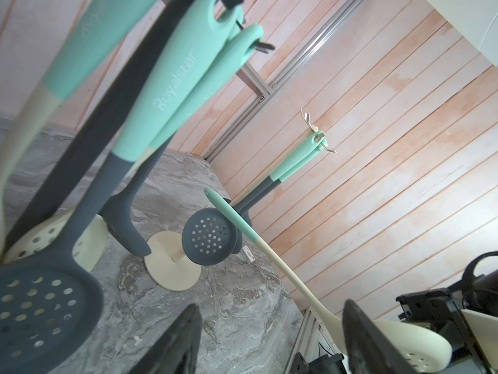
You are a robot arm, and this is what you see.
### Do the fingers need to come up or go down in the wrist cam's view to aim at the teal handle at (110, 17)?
Up

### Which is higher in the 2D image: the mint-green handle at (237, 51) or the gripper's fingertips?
The mint-green handle at (237, 51)

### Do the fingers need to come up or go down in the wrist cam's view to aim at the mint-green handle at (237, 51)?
Up

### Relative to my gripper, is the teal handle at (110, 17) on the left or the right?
Left

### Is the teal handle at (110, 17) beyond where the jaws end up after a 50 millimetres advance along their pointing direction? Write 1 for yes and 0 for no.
1

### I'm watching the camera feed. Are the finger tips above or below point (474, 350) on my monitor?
Above

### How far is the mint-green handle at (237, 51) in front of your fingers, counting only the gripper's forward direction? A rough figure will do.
Roughly 87 millimetres

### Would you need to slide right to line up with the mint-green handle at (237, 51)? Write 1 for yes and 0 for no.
0

